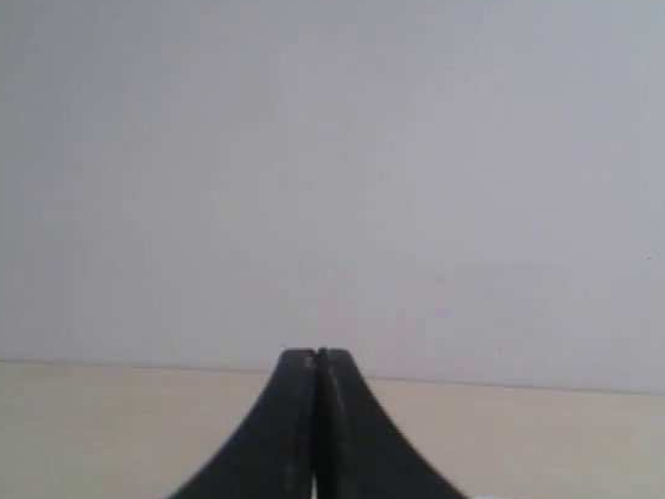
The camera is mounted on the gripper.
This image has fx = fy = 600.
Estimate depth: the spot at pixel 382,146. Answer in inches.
25.0
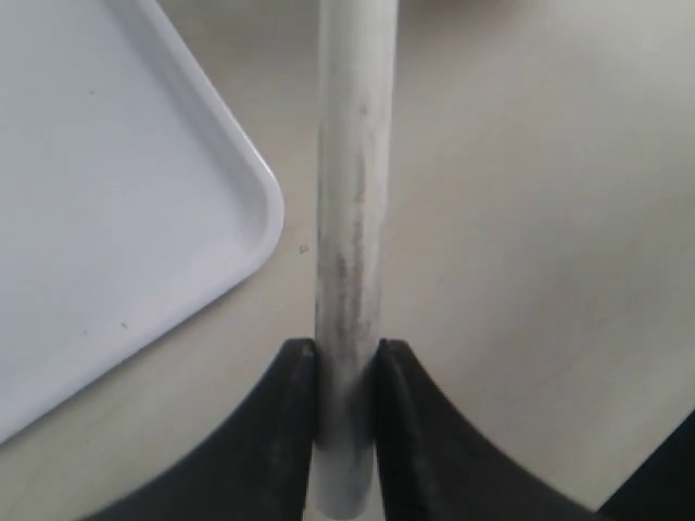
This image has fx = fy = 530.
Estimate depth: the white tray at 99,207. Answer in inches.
8.8
